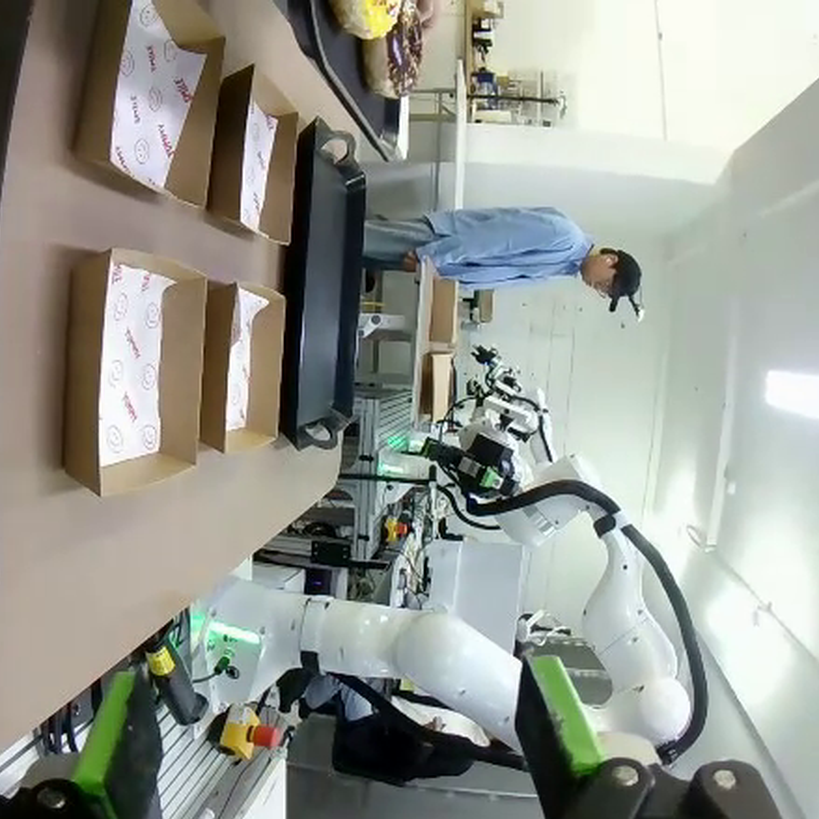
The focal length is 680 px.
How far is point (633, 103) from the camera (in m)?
3.99
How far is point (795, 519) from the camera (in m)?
2.80
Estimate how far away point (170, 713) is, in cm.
82.8
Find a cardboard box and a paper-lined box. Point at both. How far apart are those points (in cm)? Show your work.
Cardboard box: at (181, 327), depth: about 48.0 cm
Paper-lined box: at (137, 306), depth: about 43.9 cm
Offset across the image: about 2.3 cm
Depth offset = 48.0 - 43.9 = 4.1 cm
Straight-line distance = sqrt(offset across the image^2 + depth offset^2) = sqrt(2.3^2 + 4.1^2) = 4.7 cm
